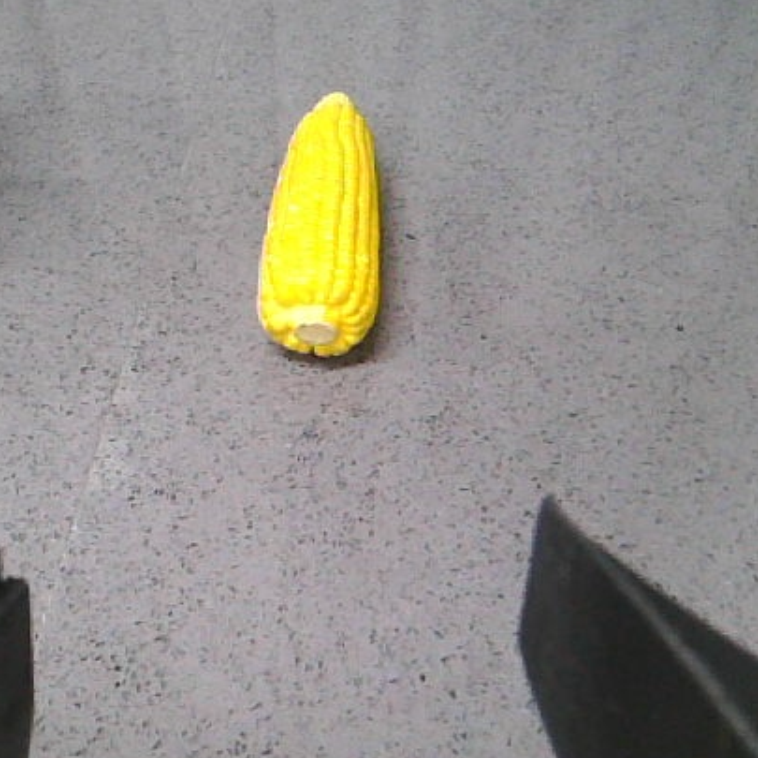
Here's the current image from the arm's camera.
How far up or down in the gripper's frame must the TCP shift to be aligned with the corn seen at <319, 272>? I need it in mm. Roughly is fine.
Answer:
The up/down move of the end effector in its own frame that lines it up with the corn seen at <319, 272> is 30 mm down.
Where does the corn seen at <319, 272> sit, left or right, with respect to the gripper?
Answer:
It's right for the corn seen at <319, 272>.
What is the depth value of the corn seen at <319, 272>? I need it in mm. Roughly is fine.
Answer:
The camera is 375 mm from the corn seen at <319, 272>.
